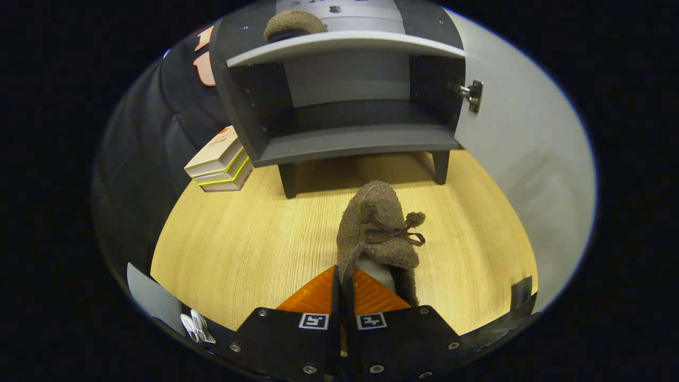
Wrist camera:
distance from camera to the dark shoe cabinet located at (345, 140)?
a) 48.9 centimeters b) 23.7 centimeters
b
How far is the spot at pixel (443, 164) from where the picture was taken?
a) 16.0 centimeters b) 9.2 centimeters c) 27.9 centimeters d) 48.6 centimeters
c
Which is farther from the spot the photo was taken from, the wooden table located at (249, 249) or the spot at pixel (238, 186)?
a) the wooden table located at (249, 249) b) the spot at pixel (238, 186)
b
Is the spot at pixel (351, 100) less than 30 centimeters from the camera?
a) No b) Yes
a
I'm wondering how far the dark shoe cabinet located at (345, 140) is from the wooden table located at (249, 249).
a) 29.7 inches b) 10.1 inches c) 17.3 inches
b
